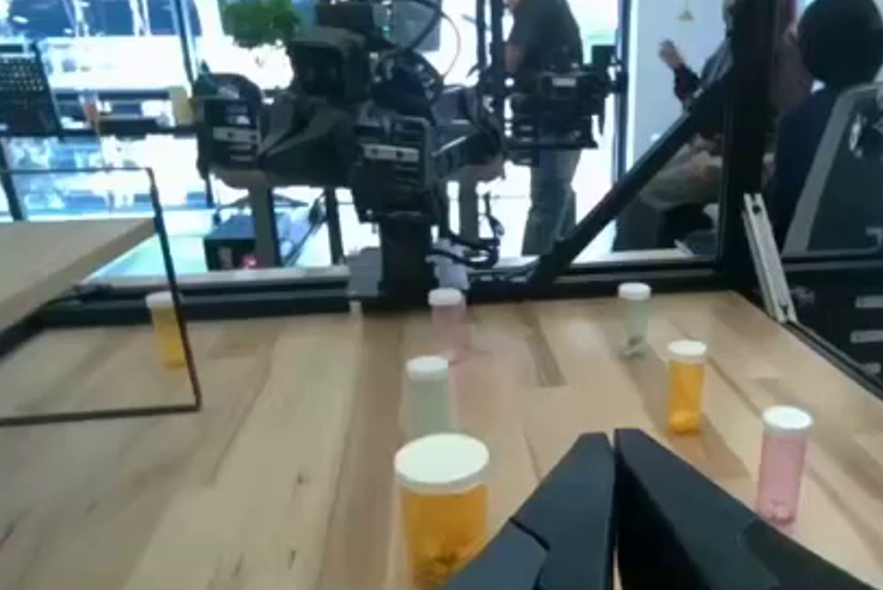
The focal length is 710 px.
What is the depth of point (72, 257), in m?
0.381
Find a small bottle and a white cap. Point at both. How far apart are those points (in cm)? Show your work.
Small bottle: pixel (688, 351), depth ≈ 48.3 cm
White cap: pixel (440, 462), depth ≈ 33.2 cm
Offset in the image plane ≈ 15.6 cm
Depth offset = 48.3 − 33.2 = 15.1 cm
Straight-line distance = √(offset in the image plane² + depth offset²) = √(15.6² + 15.1²) = 21.7 cm
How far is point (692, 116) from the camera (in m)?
0.745
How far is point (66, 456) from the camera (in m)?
0.471
